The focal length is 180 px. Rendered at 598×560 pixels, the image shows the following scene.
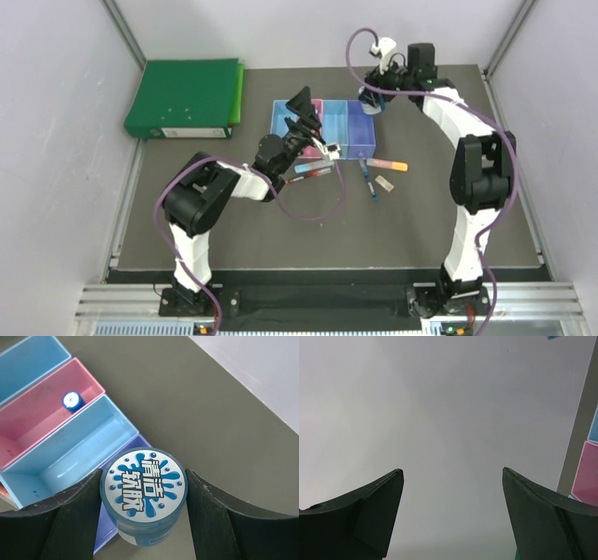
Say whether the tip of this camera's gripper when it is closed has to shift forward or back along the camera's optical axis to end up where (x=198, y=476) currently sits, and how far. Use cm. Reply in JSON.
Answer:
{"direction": "back", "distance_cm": 2.2}

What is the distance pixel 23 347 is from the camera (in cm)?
27.5

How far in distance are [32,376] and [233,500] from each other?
0.37m

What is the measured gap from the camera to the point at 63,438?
0.26 meters

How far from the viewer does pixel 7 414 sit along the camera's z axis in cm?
25.5

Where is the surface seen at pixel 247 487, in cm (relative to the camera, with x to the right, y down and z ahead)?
(15.5, 6.1, 28.9)

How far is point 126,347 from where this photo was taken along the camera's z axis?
34.6 centimetres

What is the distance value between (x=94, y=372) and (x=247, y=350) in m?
0.26

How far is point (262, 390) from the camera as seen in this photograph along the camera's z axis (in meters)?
0.30

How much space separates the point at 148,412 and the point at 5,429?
0.22 meters

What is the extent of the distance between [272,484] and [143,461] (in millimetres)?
253

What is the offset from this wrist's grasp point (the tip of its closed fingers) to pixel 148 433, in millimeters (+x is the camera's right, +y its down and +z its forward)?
(2, -48, 161)

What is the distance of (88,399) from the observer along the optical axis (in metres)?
0.32

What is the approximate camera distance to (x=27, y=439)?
306 mm

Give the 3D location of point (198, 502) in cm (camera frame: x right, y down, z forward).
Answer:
(2.9, 3.2, 10.9)

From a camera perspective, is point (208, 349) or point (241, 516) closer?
point (241, 516)

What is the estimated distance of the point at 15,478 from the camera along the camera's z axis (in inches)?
9.41

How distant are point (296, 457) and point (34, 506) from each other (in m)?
0.37

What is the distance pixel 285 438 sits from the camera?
306 mm

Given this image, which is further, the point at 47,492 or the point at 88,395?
the point at 88,395

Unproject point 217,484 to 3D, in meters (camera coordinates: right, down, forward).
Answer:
(0.109, 0.057, 0.290)

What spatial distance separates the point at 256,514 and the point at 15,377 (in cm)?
38.1

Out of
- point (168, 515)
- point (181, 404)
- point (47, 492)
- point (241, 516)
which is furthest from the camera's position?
point (181, 404)

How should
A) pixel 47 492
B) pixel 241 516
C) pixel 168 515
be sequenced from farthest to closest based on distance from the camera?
pixel 47 492, pixel 168 515, pixel 241 516

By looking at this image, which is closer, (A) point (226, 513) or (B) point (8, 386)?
(A) point (226, 513)

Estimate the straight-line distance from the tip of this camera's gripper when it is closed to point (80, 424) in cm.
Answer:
16.2

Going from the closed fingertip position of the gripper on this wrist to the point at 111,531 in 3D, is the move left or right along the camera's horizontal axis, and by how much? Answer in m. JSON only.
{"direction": "left", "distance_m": 0.050}
